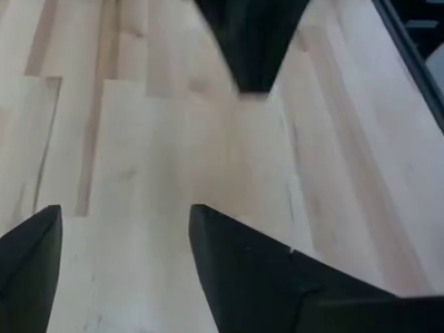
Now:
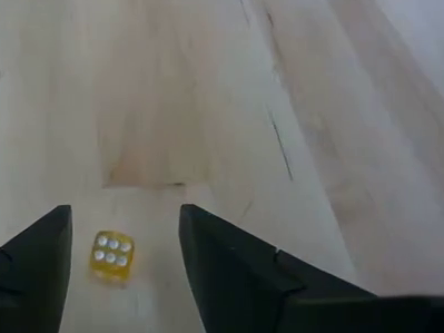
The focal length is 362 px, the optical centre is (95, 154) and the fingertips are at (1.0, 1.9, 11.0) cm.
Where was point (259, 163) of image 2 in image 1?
[276, 211]
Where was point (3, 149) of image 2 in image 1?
[146, 187]
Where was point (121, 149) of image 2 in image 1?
[204, 195]
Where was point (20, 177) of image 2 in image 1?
[154, 203]
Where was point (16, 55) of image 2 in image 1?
[152, 136]
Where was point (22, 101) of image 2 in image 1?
[155, 163]
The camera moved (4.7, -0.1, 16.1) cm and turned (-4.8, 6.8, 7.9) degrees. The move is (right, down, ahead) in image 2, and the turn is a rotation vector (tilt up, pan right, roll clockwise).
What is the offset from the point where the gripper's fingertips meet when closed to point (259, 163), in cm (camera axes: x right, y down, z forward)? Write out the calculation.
In image 1: (276, 211)
Lens distortion: small
Corrected for the turn = (276, 211) rotated by (4.8, -6.8, -7.9) degrees = (228, 157)
Shift in x = 228 - 259 = -31 px
Pixels from centre = 228 - 95 = 133 px
Depth = (focal length * move right - pixels from centre * move ahead) / shift = (362 * 4.7 - 133 * 16.1) / (-31) = (1701.4 - 2141.3) / (-31) = -439.9 / (-31) = 14.2 cm
Right of the camera = (x - centre x) * depth / focal length = (259 - 95) * 14.2 / 362 = 6.4 cm
Down from the camera = (y - centre y) * depth / focal length = (163 - 154) * 14.2 / 362 = 0.4 cm
From the fingertips = (right, down, depth) - fingertips = (6.4, 0.4, 14.2) - (1.0, 1.9, 11.0) = (5.4, -1.5, 3.2) cm
Between the fingers? no
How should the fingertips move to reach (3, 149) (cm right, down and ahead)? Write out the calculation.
In image 1: (146, 187)
Lens distortion: small
Corrected for the turn = (146, 187) rotated by (4.8, -6.8, -7.9) degrees = (105, 152)
Shift in x = 105 - 3 = 102 px
Pixels from centre = 105 - 95 = 10 px
Depth = (focal length * move right - pixels from centre * move ahead) / shift = (362 * 4.7 - 10 * 16.1) / 102 = (1701.4 - 161) / 102 = 1540.4 / 102 = 15.1 cm
Right of the camera = (x - centre x) * depth / focal length = (3 - 95) * 15.1 / 362 = -3.8 cm
Down from the camera = (y - centre y) * depth / focal length = (149 - 154) * 15.1 / 362 = -0.2 cm
From the fingertips = (right, down, depth) - fingertips = (-3.8, -0.2, 15.1) - (1.0, 1.9, 11.0) = (-4.8, -2.1, 4.1) cm
Between the fingers? no
